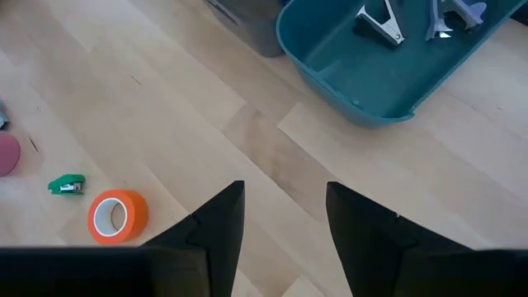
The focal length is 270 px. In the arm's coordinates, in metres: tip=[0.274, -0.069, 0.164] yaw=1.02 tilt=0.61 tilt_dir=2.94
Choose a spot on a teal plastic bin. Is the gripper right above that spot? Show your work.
Teal plastic bin: at (362, 87)
Where the gripper would land: (312, 199)
Offset right in the picture ≈ 0.057 m
Offset up in the picture ≈ 0.119 m
Picture right, in the arm's axes = (cos(yaw), sin(yaw)) = (cos(1.02), sin(1.02)) = (0.523, 0.852)
Picture up, in the arm's axes = (-sin(yaw), cos(yaw)) = (-0.852, 0.523)
Move = offset right * picture right + offset up * picture up = 0.057 * (0.523, 0.852) + 0.119 * (-0.852, 0.523) = (-0.072, 0.111) m
Target = tip + move = (0.274, -0.069) + (-0.072, 0.111) = (0.202, 0.042) m
Distance to move = sqrt((-0.072)^2 + 0.111^2) = 0.132 m
Lined up (within 0.02 m)? 0.132 >= 0.02, so no
